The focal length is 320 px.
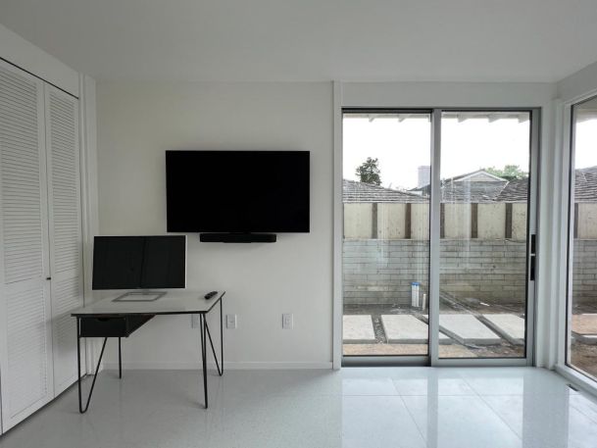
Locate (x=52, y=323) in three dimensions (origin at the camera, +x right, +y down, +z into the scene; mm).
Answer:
(-1818, 731, 2367)

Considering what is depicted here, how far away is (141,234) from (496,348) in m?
3.41

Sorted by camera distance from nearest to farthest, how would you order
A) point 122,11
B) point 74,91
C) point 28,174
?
1. point 122,11
2. point 28,174
3. point 74,91

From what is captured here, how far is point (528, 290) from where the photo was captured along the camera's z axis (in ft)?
9.66

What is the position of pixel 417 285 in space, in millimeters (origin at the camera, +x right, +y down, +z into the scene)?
(1105, 575, 2984)

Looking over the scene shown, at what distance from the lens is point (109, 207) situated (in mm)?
2805

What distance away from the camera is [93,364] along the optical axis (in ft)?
9.13

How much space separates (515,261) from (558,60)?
1.67 metres

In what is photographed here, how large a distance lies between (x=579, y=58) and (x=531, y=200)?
3.76 feet

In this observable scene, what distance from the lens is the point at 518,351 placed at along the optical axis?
9.82 ft

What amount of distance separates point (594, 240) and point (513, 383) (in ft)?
4.44

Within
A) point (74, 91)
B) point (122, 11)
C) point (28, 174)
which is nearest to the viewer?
point (122, 11)

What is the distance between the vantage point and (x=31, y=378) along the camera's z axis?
2203mm

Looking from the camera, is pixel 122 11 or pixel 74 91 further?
pixel 74 91

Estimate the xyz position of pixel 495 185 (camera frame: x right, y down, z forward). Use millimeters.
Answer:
(1812, -352, 2947)

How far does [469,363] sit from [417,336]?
0.51 meters

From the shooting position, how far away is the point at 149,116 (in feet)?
9.13

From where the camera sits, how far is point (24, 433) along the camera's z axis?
2047mm

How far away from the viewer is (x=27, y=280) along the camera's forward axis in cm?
218

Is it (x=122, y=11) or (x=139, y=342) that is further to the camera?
(x=139, y=342)

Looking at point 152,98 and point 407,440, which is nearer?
point 407,440

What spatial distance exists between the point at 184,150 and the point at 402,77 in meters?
1.96

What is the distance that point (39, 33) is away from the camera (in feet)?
6.79
